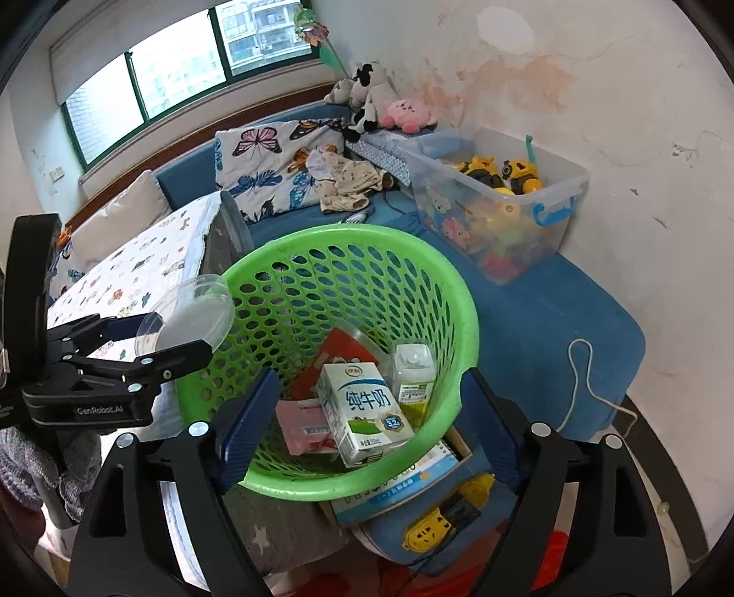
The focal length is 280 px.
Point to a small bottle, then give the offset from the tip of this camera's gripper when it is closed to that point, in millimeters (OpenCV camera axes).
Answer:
(413, 374), offset (42, 40, 143)

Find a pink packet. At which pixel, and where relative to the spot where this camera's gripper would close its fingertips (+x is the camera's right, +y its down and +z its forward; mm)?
(304,425), offset (-68, 97, 137)

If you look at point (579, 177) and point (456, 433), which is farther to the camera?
point (579, 177)

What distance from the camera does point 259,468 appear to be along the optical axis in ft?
0.522

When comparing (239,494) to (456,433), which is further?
(456,433)

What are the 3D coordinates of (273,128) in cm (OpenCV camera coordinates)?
(-41.3, -71.9, 101.0)

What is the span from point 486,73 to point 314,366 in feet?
2.854

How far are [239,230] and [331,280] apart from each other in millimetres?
425

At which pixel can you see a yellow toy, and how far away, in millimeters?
(436, 523), 302 millimeters

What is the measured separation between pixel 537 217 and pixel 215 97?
6.485ft

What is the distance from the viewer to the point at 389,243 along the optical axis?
288mm

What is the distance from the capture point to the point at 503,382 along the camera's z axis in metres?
0.445

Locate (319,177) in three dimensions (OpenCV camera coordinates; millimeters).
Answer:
(-194, -458, 1008)

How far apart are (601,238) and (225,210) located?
0.871 m

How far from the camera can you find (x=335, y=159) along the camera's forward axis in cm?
103.9

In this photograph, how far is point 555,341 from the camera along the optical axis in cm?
47.1

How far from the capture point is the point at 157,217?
3.179 ft

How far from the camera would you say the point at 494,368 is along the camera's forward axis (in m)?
0.467

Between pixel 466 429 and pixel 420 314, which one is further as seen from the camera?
pixel 466 429

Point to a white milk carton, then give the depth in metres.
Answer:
(363,411), 0.252 metres

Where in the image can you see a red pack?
(341,350)

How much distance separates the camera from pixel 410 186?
84.6cm

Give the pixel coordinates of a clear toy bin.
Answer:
[500,201]
